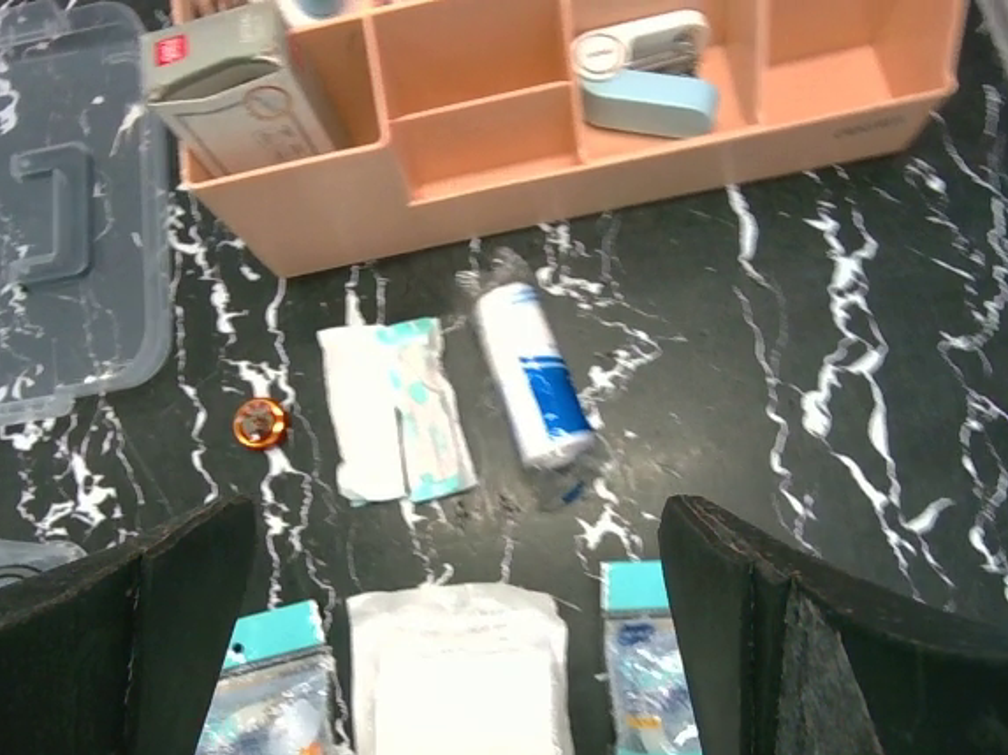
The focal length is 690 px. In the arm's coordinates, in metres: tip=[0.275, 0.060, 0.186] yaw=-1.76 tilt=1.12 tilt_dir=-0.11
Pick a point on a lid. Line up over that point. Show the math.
Lid: at (48, 250)
Spot straight below the gripper: (524, 551)
Gap right in the picture ≈ -0.259 m
Gap up in the picture ≈ 0.164 m
Picture right, in the arm's axes = (cos(yaw), sin(yaw)) = (cos(-1.76), sin(-1.76)) = (-0.188, -0.982)
Picture up, in the arm's axes = (-sin(yaw), cos(yaw)) = (0.982, -0.188)
Move = gap right × picture right + gap up × picture up = -0.259 × (-0.188, -0.982) + 0.164 × (0.982, -0.188) = (0.210, 0.224) m
Target = tip + move = (0.275, 0.060) + (0.210, 0.224) = (0.485, 0.284) m
Distance to move = √(0.210² + 0.224²) = 0.307 m
Lined up to begin with (within 0.02 m)? 0.307 ≥ 0.02, so no
